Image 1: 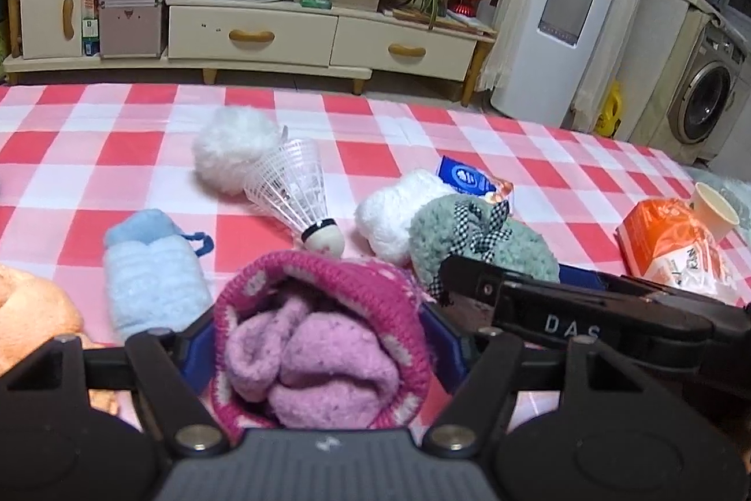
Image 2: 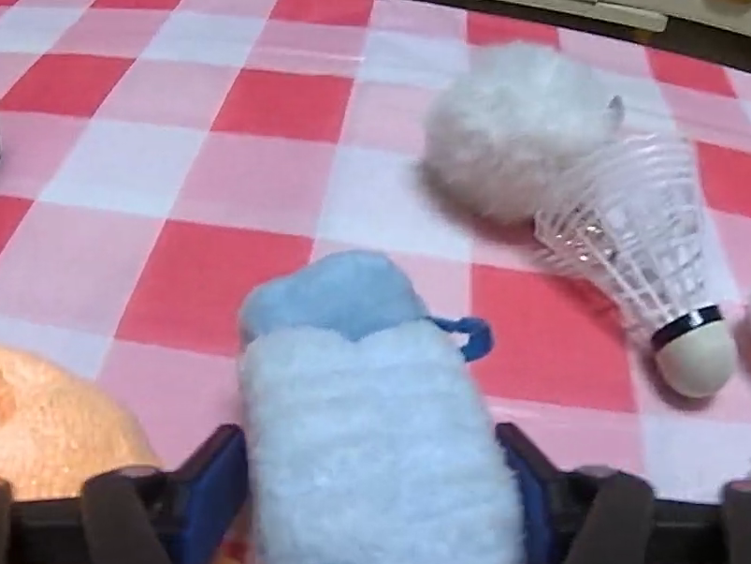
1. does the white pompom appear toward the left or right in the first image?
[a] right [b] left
[b]
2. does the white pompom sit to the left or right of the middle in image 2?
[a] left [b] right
[b]
